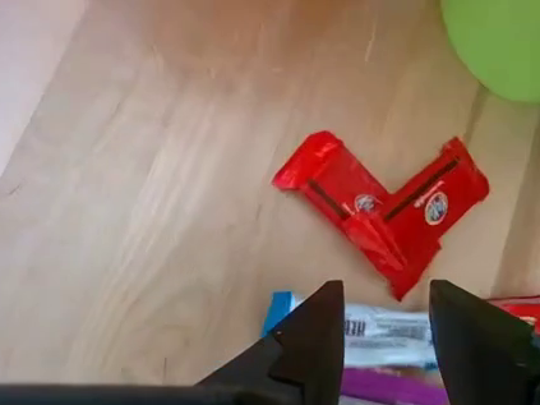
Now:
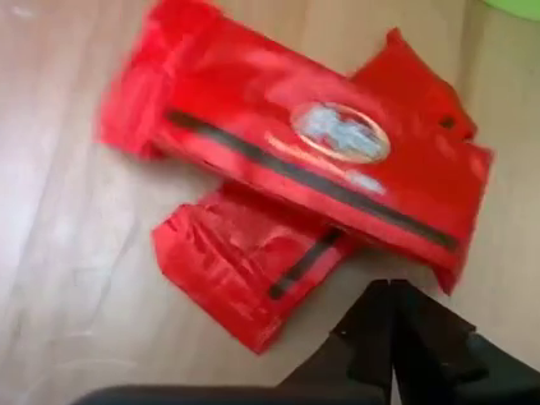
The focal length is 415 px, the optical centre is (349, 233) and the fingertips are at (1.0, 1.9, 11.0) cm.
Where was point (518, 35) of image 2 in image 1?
[501, 108]
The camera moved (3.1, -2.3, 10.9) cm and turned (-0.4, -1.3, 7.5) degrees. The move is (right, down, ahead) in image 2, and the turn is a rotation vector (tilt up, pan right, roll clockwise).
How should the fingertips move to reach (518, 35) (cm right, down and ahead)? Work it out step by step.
In image 1: (501, 108)
Lens distortion: small
With the camera's turn undone = (501, 108) rotated by (0.4, 1.3, -7.5) degrees = (494, 84)
Shift in y = 84 - 35 = 49 px
Pixels from centre = 84 - 233 = -149 px
Depth = (focal length * move down - pixels from centre * move ahead) / shift = (415 * (-2.3) - (-149) * 10.9) / 49 = (-954.5 - (-1624.1)) / 49 = 669.6 / 49 = 13.7 cm
Right of the camera = (x - centre x) * depth / focal length = (518 - 349) * 13.7 / 415 = 5.6 cm
Down from the camera = (y - centre y) * depth / focal length = (35 - 233) * 13.7 / 415 = -6.5 cm
From the fingertips = (right, down, depth) - fingertips = (5.6, -6.5, 13.7) - (1.0, 1.9, 11.0) = (4.6, -8.4, 2.7) cm
Between the fingers? no
